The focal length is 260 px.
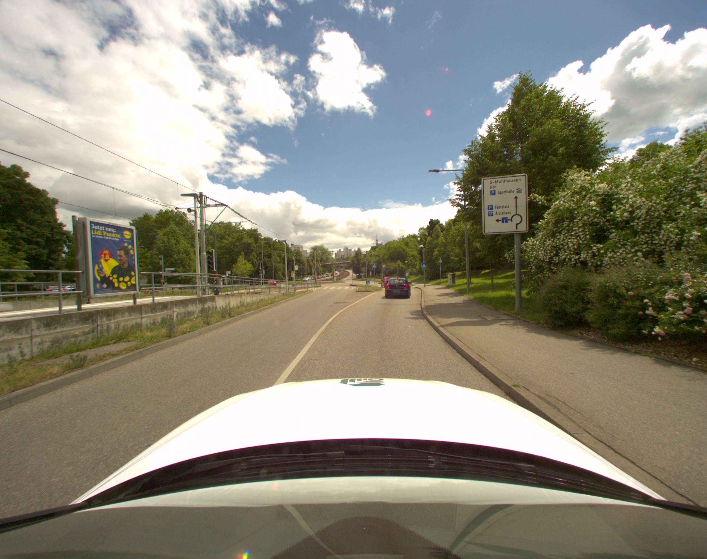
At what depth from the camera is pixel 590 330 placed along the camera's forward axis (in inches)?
220

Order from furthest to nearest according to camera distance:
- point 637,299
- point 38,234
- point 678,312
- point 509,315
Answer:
point 38,234, point 509,315, point 637,299, point 678,312

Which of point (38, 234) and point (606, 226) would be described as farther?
point (38, 234)

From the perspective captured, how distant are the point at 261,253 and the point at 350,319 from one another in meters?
72.6

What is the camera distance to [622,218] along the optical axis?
5938 millimetres

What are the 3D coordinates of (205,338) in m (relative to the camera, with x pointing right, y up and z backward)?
(-4.07, -1.58, -7.04)

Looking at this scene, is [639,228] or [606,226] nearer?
[639,228]

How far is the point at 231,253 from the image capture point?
63.6 metres

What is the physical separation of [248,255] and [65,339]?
62.6 metres

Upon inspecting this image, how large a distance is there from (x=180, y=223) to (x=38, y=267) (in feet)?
191

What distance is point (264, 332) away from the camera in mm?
7600

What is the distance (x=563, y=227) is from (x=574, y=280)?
6.88ft

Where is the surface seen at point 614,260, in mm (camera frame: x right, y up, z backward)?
(5746, 390, -5935)

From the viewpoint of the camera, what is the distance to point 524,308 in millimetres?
9430

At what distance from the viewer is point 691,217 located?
542cm

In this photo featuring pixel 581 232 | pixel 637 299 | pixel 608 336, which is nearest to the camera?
pixel 637 299

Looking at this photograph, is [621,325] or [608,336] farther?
[608,336]

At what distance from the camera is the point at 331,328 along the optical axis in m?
7.98

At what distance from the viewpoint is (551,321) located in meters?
6.35

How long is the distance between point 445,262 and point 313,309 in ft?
93.9

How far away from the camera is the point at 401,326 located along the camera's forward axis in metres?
8.19

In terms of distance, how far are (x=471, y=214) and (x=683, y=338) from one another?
415 inches

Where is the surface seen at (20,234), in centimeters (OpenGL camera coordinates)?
(-2811, 357, -2200)
